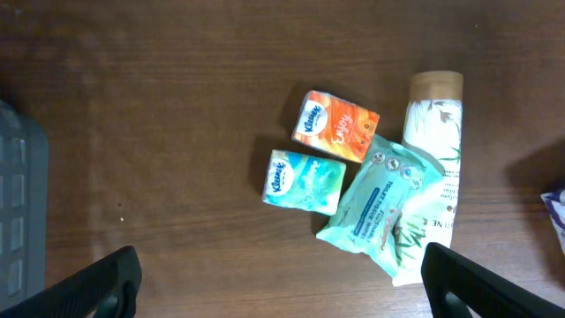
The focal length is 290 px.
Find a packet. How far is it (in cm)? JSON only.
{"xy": [336, 124], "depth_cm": 28.3}
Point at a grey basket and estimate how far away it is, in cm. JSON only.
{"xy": [24, 146], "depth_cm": 25.6}
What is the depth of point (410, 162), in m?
0.277
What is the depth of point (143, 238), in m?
0.294
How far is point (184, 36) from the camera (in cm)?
30.6
